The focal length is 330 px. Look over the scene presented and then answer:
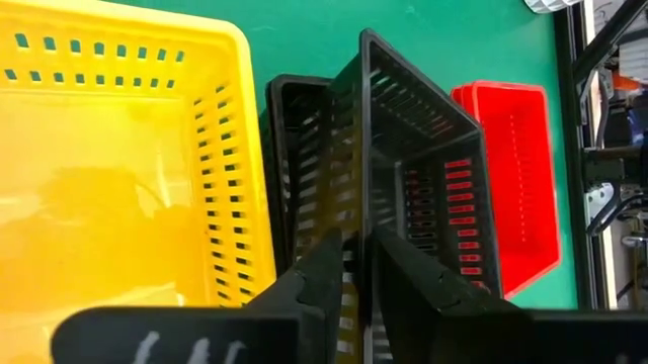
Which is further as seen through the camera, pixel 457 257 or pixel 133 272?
pixel 457 257

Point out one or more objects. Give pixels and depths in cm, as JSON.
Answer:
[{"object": "tilted black latticed plastic basket", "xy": [425, 131], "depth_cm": 18.6}]

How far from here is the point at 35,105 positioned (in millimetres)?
133

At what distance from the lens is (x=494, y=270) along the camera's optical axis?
18.1 centimetres

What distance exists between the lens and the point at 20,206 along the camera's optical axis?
12.9cm

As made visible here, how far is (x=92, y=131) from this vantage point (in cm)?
14.5

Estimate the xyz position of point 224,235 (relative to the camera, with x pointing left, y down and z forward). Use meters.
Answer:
(0.047, 0.024, 0.152)

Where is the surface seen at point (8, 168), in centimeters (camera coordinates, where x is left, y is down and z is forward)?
(12.4, -0.6, 12.7)

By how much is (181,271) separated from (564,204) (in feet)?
1.672

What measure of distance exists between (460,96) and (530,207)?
13.8 centimetres

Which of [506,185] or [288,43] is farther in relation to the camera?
[506,185]

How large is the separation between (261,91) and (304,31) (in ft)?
0.187

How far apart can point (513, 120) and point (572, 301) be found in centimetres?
34.4

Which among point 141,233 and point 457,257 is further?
point 457,257

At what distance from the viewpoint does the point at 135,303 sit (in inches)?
5.91

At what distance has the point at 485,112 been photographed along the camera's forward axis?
281 mm

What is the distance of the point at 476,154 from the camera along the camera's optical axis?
0.189m

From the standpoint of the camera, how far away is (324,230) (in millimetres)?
124
